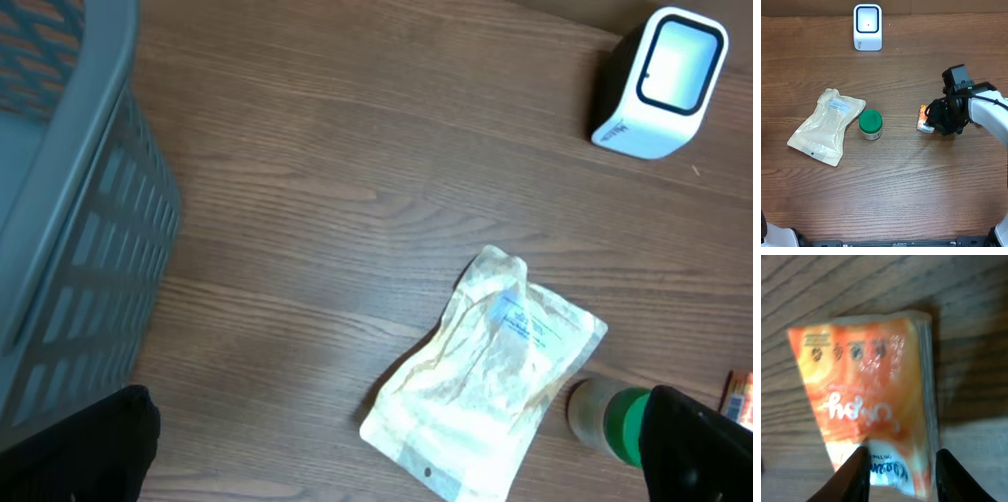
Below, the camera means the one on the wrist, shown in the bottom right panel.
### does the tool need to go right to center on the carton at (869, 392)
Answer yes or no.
no

